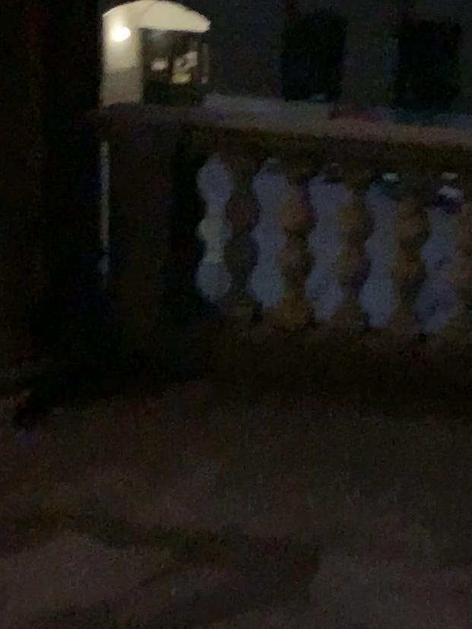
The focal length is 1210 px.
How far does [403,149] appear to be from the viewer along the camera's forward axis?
4409 mm

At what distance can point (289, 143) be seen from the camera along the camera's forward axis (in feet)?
14.9

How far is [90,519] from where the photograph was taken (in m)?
3.52

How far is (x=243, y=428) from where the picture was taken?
4.22 metres

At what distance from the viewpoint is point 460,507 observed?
12.0 ft

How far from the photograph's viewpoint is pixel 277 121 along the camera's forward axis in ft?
14.8

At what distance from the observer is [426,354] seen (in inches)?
183
